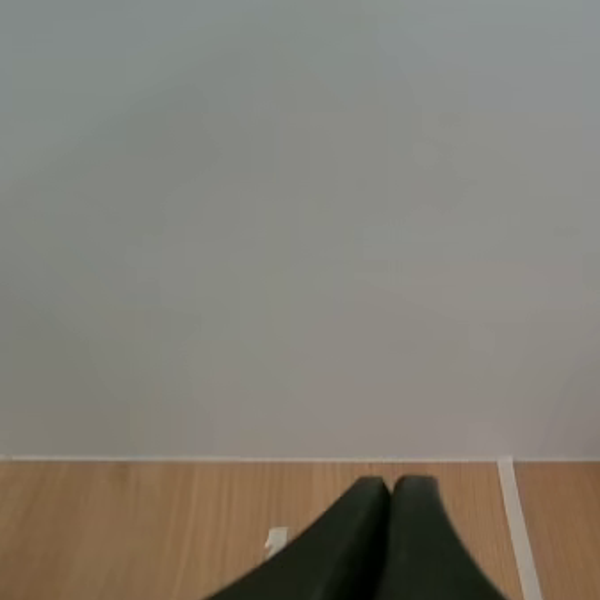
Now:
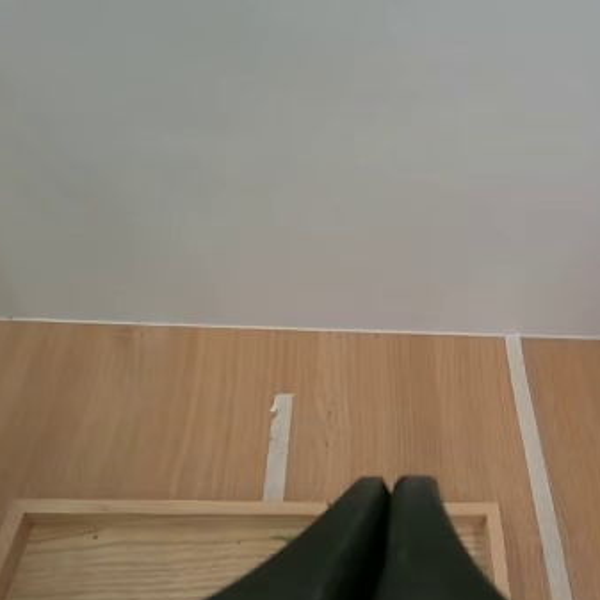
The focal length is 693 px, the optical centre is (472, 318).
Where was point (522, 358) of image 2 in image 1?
[515, 483]
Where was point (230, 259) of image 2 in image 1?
[227, 395]
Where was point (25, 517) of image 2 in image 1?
out of view
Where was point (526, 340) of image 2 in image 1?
[518, 464]
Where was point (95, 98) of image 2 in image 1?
[104, 253]
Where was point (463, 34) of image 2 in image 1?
[447, 188]
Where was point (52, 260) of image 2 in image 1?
[54, 401]
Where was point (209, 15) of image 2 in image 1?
[212, 179]
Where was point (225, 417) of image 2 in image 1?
[218, 554]
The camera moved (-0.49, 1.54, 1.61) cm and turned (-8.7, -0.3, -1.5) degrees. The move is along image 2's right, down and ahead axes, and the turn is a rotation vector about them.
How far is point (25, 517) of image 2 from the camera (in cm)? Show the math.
Same point in image 1: out of view, so can't triangulate
Depth by eye ≈ 35.4 cm
